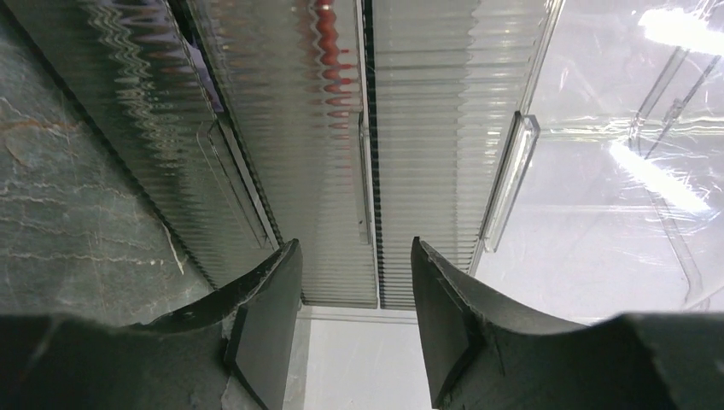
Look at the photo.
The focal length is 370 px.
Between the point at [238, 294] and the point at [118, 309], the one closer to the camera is the point at [238, 294].
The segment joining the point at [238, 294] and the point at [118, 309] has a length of 10.4 centimetres.
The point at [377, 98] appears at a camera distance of 12.2 centimetres.
